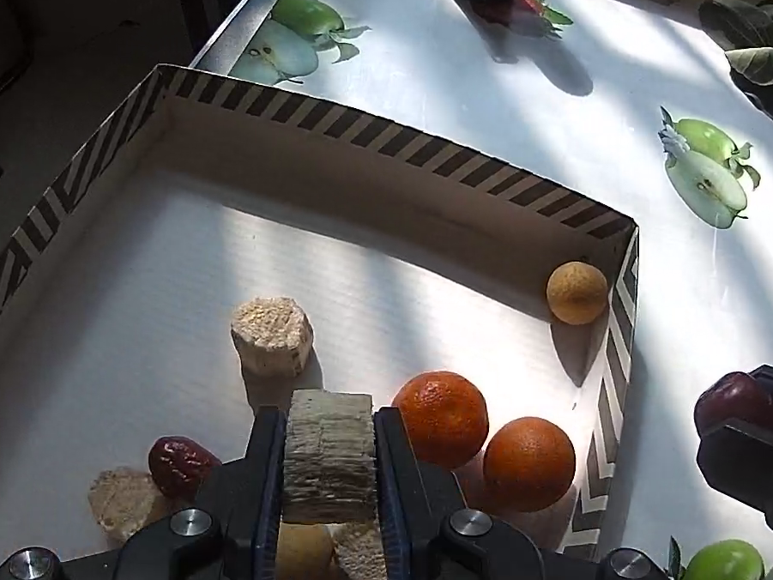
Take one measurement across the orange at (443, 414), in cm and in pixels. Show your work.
Real size ~ 3.2 cm
Edges: (425, 372), (465, 462)
Size in pixels = sqrt((465 - 425)**2 + (462 - 372)**2) = 98 px
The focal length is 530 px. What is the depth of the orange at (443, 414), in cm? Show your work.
Depth = focal length * real size / size in pixels = 530 * 3.2 / 98 = 17.3 cm
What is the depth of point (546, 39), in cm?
30.3
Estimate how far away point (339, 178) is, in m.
0.227
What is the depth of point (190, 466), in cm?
16.0
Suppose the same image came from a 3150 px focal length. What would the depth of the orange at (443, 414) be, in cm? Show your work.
Depth = focal length * real size / size in pixels = 3150 * 3.2 / 98 = 102.9 cm
